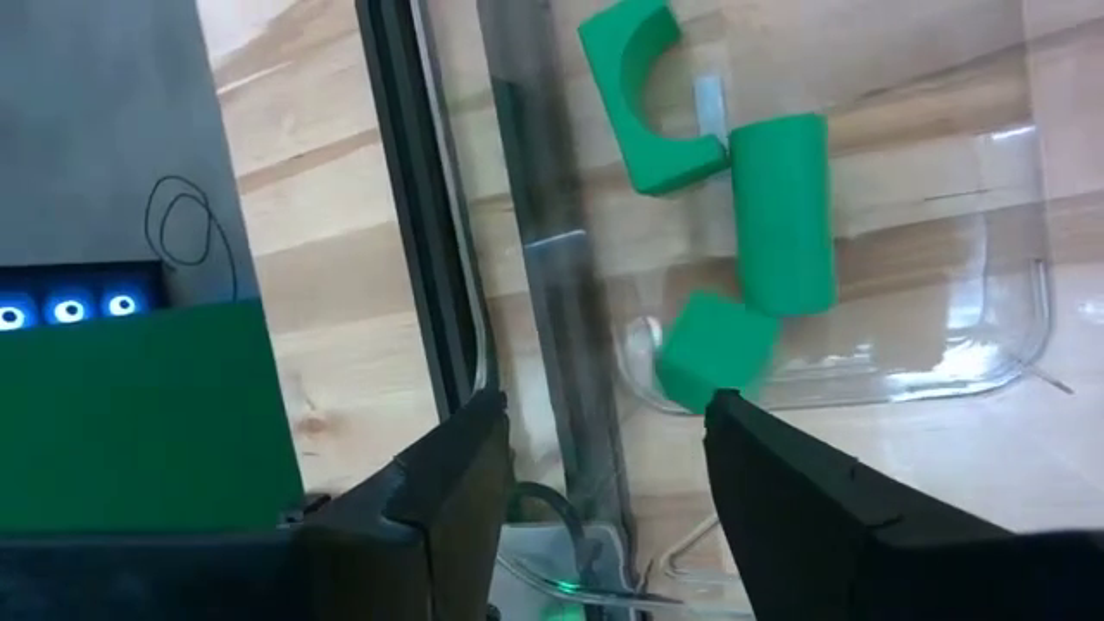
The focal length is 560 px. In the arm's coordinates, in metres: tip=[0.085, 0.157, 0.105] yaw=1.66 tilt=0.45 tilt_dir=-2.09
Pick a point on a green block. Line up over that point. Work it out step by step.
Green block: at (718, 342)
Where the gripper would land: (686, 346)
Offset right in the image ≈ 0.011 m
Offset up in the image ≈ 0.002 m
Image right, in the arm's axes = (cos(yaw), sin(yaw)) = (cos(1.66), sin(1.66)) = (-0.089, 0.996)
Image up, in the arm's axes = (-sin(yaw), cos(yaw)) = (-0.996, -0.089)
Move = offset right × image right + offset up × image up = 0.011 × (-0.089, 0.996) + 0.002 × (-0.996, -0.089) = (-0.003, 0.011) m
Goal = tip + move = (0.085, 0.157) + (-0.003, 0.011) = (0.082, 0.168) m
Length of the move = √((-0.003)² + 0.011²) = 0.011 m
Lined up before the move (within 0.02 m)? 0.011 < 0.02, so yes
